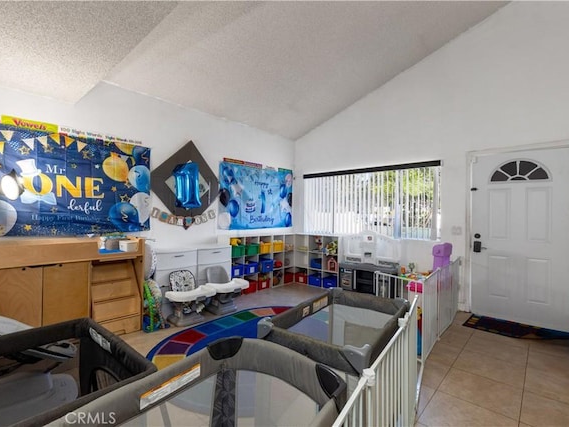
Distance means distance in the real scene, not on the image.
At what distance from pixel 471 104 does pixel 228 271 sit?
409 centimetres

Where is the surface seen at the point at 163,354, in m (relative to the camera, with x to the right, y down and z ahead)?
(-1.14, 1.33, 2.64)

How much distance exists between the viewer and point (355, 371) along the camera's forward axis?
1.16 meters

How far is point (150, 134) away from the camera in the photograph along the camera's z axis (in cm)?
375

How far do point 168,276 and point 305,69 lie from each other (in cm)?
329

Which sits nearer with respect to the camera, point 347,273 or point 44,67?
point 44,67

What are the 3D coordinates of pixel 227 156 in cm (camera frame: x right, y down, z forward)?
(-94, -94, 465)

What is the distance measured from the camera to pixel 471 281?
3.97 m

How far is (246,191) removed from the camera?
4914 mm

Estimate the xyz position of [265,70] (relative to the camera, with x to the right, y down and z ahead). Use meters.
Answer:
(-0.26, -1.88, 3.74)

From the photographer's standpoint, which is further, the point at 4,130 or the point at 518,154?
the point at 518,154

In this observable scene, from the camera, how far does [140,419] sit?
94cm

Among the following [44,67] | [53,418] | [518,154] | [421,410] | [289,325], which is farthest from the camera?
[518,154]

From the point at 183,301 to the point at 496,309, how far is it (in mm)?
3934

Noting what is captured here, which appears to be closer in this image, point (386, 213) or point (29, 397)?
point (29, 397)

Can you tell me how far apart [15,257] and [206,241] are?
231 centimetres

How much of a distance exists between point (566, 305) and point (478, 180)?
1699 mm

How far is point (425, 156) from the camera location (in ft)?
14.2

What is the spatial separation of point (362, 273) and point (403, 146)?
208 centimetres

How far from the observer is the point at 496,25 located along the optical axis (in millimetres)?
3810

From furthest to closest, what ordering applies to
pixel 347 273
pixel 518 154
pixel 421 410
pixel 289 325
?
pixel 347 273
pixel 518 154
pixel 421 410
pixel 289 325

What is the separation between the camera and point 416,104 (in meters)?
4.42

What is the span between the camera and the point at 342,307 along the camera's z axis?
2.24 m
